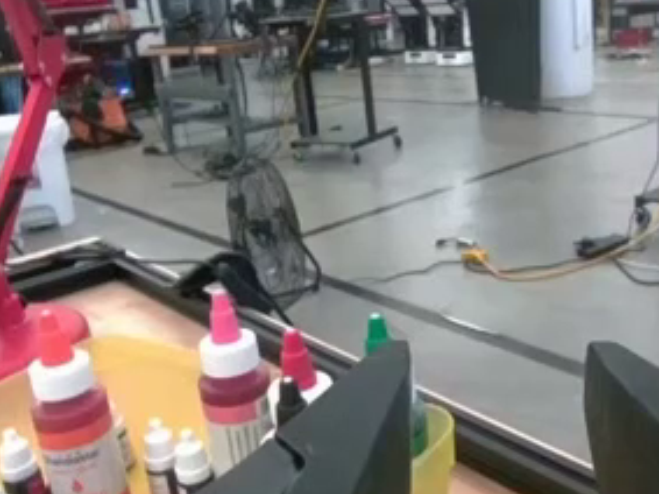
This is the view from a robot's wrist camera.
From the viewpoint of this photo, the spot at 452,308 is 267 centimetres away.
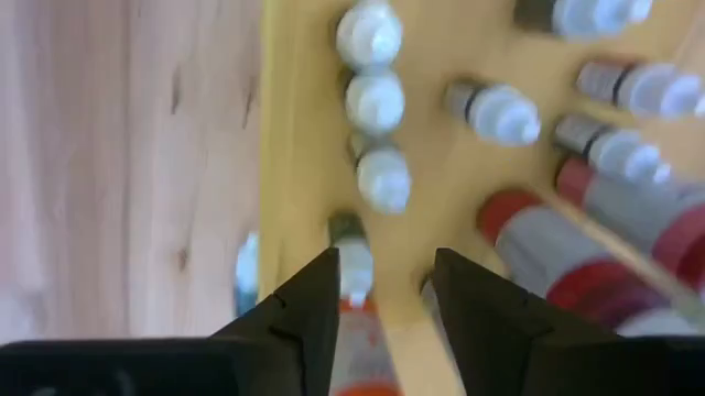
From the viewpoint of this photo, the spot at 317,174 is 16 centimetres away.
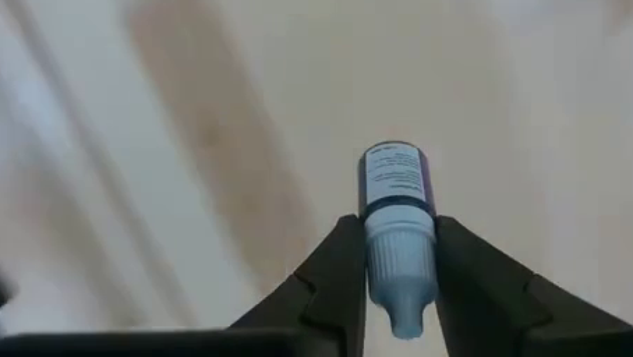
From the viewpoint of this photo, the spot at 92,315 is 24 centimetres away.
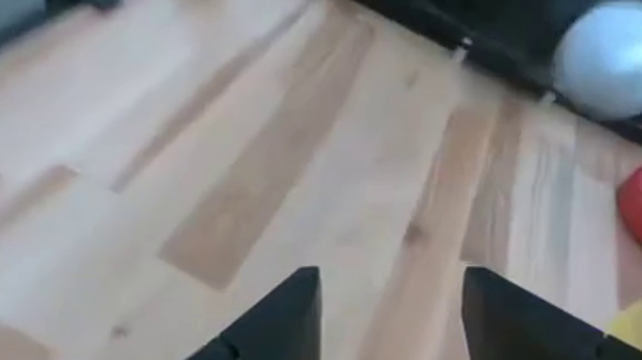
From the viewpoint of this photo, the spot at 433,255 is 39 centimetres away.
